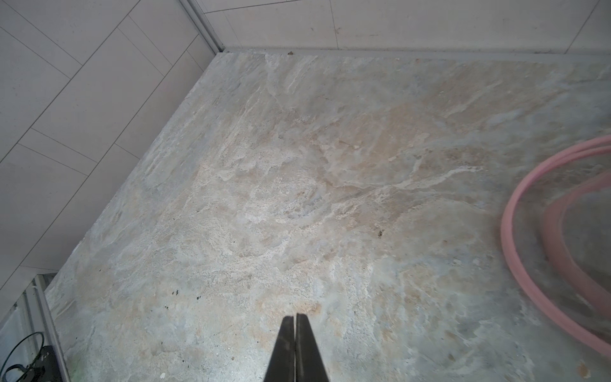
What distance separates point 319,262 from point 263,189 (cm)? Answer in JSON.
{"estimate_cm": 15.1}
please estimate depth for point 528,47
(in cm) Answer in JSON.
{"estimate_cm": 29.0}
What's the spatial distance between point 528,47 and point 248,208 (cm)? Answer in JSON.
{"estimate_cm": 44.5}
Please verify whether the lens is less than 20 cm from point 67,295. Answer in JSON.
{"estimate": false}
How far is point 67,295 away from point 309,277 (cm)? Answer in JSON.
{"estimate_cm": 54.1}
